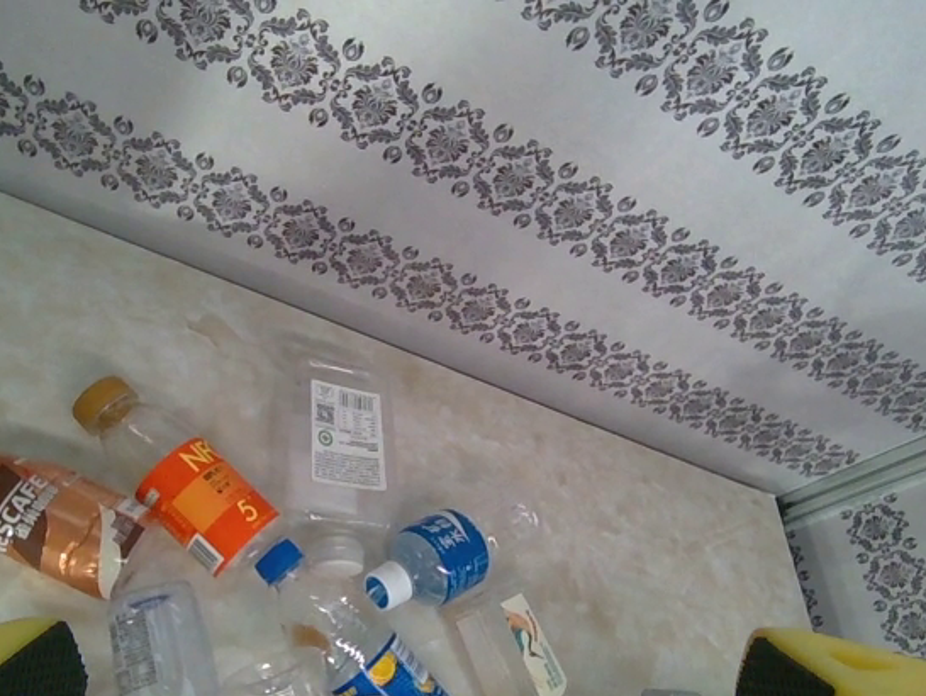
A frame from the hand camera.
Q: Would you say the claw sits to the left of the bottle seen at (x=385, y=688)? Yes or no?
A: No.
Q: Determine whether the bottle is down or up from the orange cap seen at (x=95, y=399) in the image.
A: Down.
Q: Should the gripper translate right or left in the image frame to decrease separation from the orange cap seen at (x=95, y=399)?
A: Left.
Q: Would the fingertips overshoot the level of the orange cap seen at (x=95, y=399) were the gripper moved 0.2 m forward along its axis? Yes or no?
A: No.
